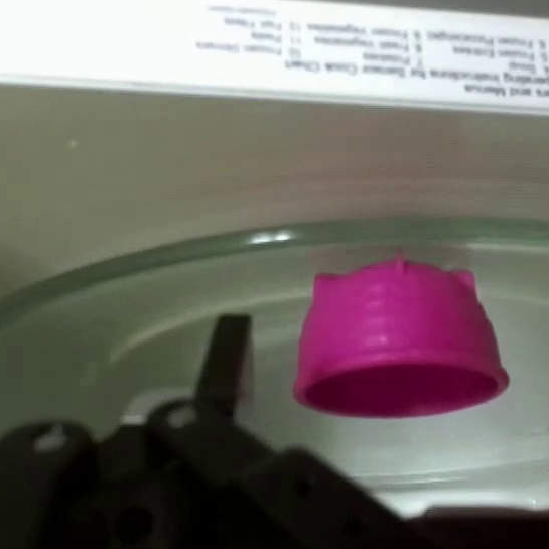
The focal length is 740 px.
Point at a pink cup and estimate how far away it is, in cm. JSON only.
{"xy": [400, 361], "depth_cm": 18.4}
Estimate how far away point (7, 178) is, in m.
0.205
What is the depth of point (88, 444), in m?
0.107
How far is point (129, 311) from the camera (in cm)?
24.0
